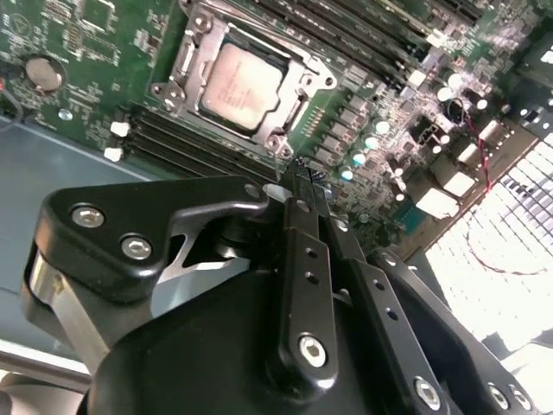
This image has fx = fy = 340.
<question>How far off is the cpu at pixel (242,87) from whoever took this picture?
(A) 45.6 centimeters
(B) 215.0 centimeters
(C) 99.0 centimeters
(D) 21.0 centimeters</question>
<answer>D</answer>
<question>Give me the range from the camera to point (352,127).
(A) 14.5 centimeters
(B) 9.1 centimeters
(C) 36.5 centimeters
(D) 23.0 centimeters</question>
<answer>D</answer>
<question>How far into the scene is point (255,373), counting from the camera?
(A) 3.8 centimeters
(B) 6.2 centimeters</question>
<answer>B</answer>
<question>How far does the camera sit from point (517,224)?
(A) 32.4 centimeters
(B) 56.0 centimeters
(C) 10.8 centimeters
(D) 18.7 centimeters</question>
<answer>D</answer>
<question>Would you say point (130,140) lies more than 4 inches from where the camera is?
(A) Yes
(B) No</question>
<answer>A</answer>
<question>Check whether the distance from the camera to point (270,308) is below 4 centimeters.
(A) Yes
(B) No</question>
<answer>B</answer>
